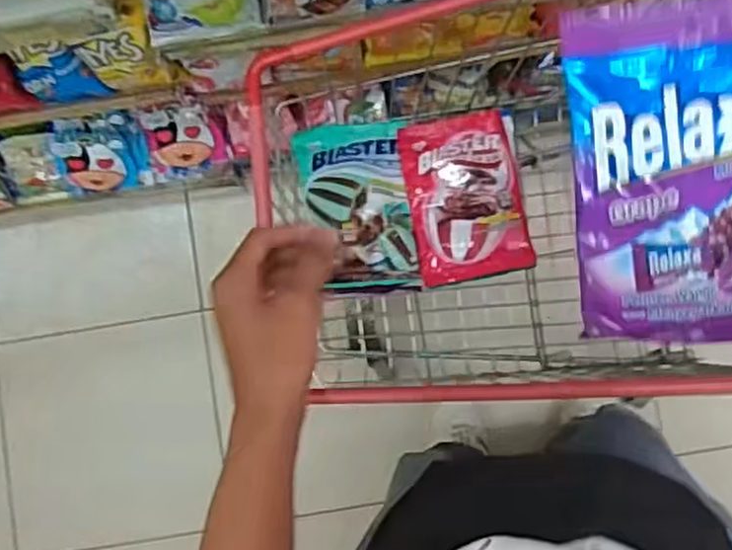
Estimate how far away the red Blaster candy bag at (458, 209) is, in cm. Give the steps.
Edge pixels: (449, 117), (480, 279)
Actual size ~ 19.8 cm
Size in the image = sqrt((480 - 449)**2 + (279 - 117)**2) = 165 px
Focal length ~ 750 px
Distance = focal length * actual size / size in the image = 750 * 19.8 / 165 = 90.0 cm
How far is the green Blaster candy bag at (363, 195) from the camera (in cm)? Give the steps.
Edge pixels: (346, 125), (363, 290)
Actual size ~ 19.6 cm
Size in the image = sqrt((363 - 346)**2 + (290 - 125)**2) = 166 px
Distance = focal length * actual size / size in the image = 750 * 19.6 / 166 = 88.6 cm
